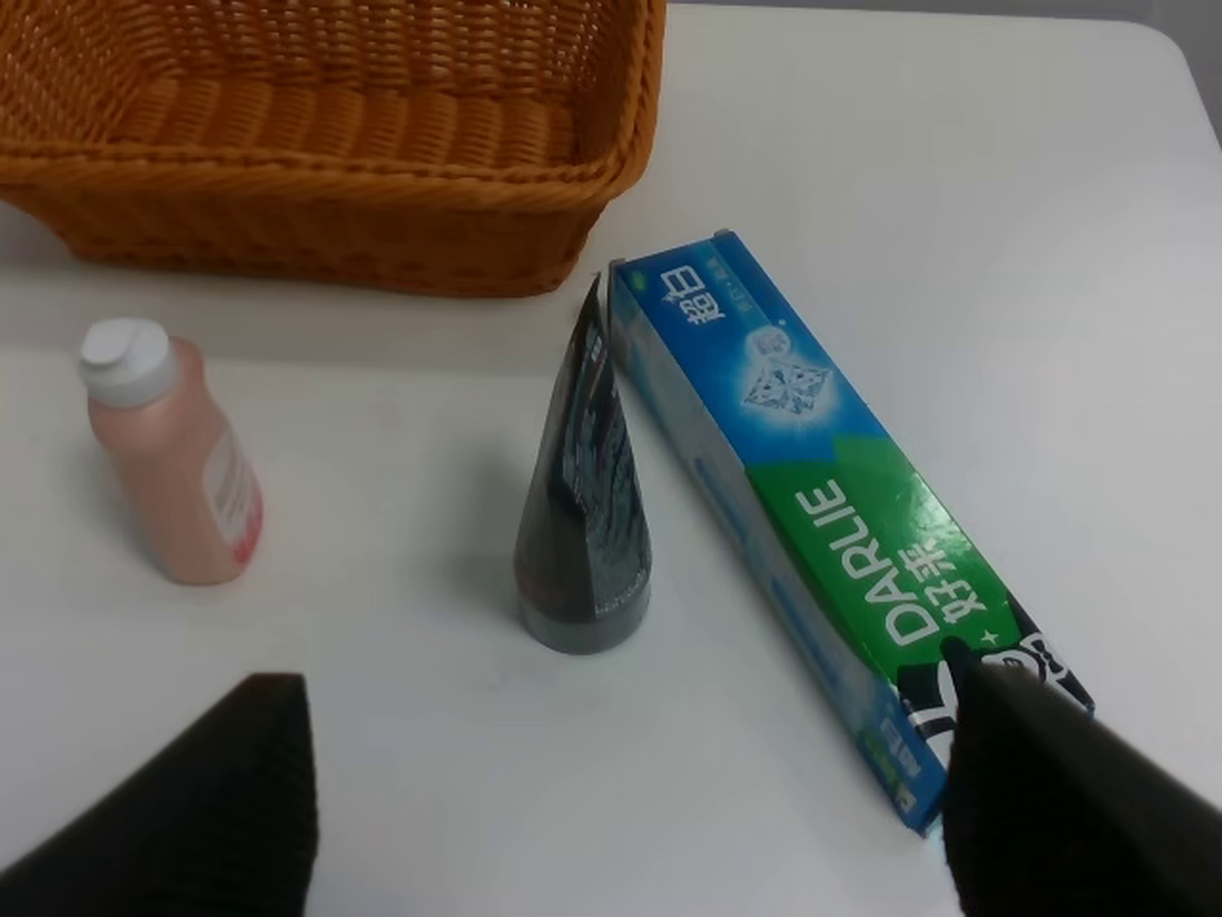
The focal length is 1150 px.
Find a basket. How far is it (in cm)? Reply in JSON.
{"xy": [405, 144], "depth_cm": 55.3}
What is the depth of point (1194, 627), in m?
0.416
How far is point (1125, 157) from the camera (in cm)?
57.1
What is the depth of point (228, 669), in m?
0.403
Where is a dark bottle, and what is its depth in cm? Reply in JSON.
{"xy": [583, 558], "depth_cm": 35.0}
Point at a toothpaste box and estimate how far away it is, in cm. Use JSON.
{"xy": [871, 577], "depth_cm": 38.1}
